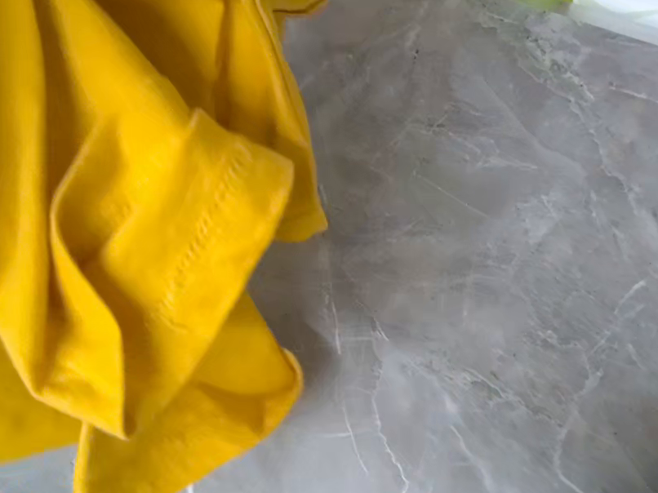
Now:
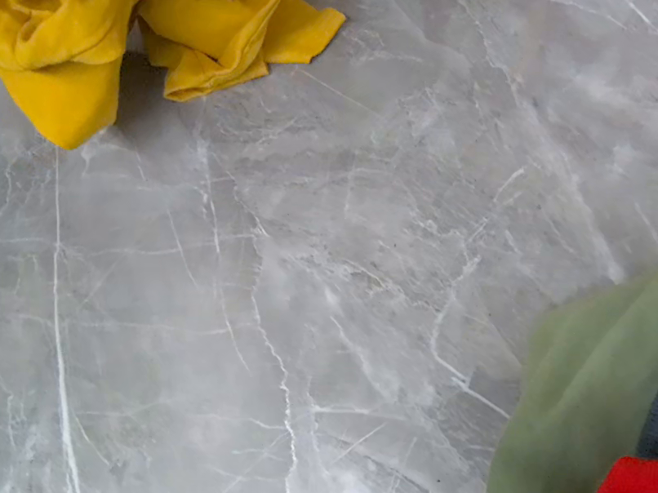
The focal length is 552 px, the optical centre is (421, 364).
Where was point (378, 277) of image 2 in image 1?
[498, 387]
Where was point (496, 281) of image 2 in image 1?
[620, 397]
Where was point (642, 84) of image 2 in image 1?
out of view
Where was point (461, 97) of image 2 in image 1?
[578, 205]
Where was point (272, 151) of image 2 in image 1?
[391, 254]
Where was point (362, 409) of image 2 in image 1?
out of view
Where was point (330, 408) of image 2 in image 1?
out of view
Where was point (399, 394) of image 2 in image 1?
out of view
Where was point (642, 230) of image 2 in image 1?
out of view
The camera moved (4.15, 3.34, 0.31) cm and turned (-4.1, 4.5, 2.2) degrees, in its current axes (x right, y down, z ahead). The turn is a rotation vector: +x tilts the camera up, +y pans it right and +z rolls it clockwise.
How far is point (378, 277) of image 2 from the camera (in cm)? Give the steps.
In image 1: (498, 387)
Lens distortion: small
Without the rotation = (498, 387) rotated by (4.1, -4.5, -2.2) degrees = (454, 345)
Disparity in x = 454 - 378 = 76 px
Pixels from centre = 454 - 421 = 33 px
Depth = (focal length · move right - pixels from centre · move ahead) / disparity = (552 · 4.15 - 33 · 0.31) / 76 = (2290.8 - 10.23) / 76 = 2280.57 / 76 = 30.0 cm
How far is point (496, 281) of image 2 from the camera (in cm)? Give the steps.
In image 1: (620, 397)
Lens distortion: small
Without the rotation = (620, 397) rotated by (4.1, -4.5, -2.2) degrees = (572, 350)
Disparity in x = 572 - 496 = 76 px
Pixels from centre = 572 - 421 = 151 px
Depth = (focal length · move right - pixels from centre · move ahead) / disparity = (552 · 4.15 - 151 · 0.31) / 76 = (2290.8 - 46.81) / 76 = 2243.99 / 76 = 29.5 cm
